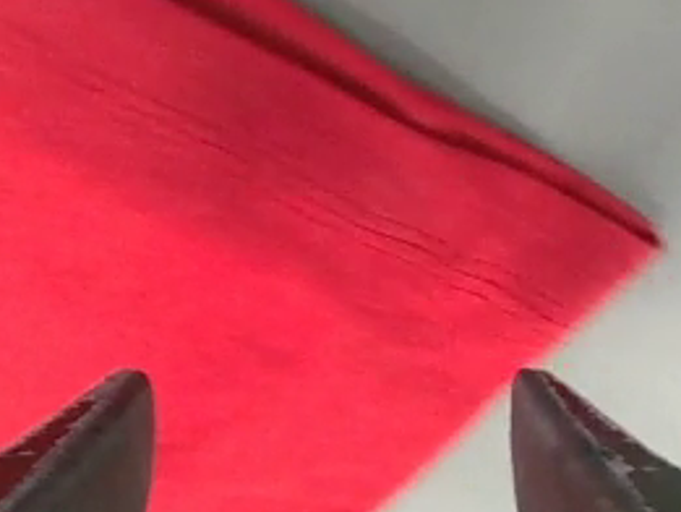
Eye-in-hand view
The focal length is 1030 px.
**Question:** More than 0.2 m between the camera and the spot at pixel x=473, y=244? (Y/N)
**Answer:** N

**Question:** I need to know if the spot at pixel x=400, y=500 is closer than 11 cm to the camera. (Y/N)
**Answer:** N

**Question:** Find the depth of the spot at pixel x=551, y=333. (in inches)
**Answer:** About 6.6 in.

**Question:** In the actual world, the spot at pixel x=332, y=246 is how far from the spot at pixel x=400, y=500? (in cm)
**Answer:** About 6.4 cm, straight-line.

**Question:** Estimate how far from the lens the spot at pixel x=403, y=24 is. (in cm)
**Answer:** Depth: 14.0 cm.

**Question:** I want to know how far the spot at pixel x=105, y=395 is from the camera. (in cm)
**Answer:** Close to 12.8 cm.

